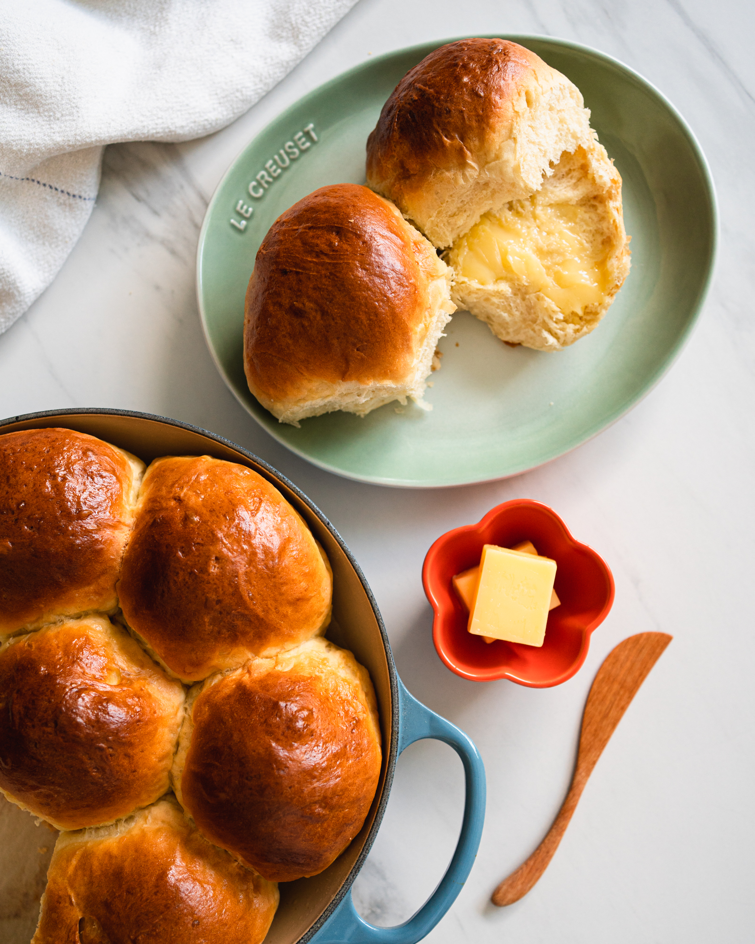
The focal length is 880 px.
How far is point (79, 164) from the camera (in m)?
0.439
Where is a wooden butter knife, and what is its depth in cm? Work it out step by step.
Location: (591, 745)
Endpoints: (502, 906), (647, 632)
Size in the image = √((647 - 502)² + (906 - 632)²) = 310 px
Physical size ≈ 15.1 cm
Depth = focal length · physical size / size in the image = 880 · 15.1 / 310 = 42.9 cm
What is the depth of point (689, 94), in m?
0.444
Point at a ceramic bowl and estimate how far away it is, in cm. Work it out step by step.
Location: (563, 619)
Endpoints: (422, 570), (603, 619)
Size in the image = √((603 - 422)² + (619 - 570)²) = 188 px
Physical size ≈ 8.6 cm
Depth = focal length · physical size / size in the image = 880 · 8.6 / 188 = 40.3 cm
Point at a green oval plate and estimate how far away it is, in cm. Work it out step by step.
Location: (476, 364)
Endpoints: (201, 307), (710, 266)
Size in the image = √((710 - 201)² + (307 - 266)²) = 511 px
Physical size ≈ 25.0 cm
Depth = focal length · physical size / size in the image = 880 · 25.0 / 511 = 43.1 cm
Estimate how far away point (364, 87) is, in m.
0.438
